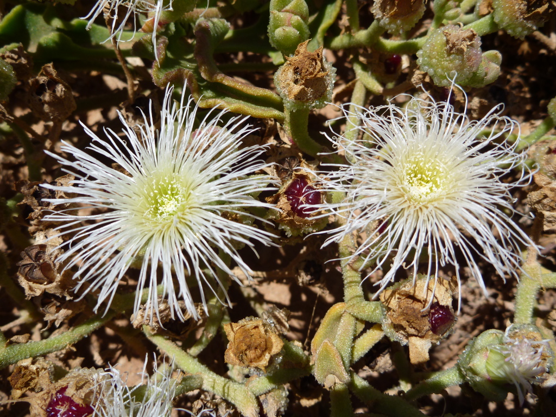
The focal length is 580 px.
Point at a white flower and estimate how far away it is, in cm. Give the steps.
Pixel: (162, 204)
Edges: (61, 261), (262, 146)
Size in the image = sqrt((262 - 61)^2 + (261 - 146)^2) = 232 px
True size: about 3.1 cm
Distance from the camera = focal length * true size / size in the image = 580 * 3.1 / 232 = 7.8 cm
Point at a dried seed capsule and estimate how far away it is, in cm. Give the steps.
Pixel: (417, 315)
Edges: (412, 363), (424, 276)
Size in the image = sqrt((424 - 412)^2 + (363 - 276)^2) = 88 px
True size: about 1.1 cm
Distance from the camera = focal length * true size / size in the image = 580 * 1.1 / 88 = 7.2 cm
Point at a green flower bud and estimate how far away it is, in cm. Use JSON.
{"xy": [519, 358], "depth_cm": 7.0}
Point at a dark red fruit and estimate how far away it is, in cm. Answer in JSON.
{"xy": [302, 197], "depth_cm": 7.5}
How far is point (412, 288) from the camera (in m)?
0.07
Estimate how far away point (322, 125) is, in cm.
10.3
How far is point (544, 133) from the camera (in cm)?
8.6
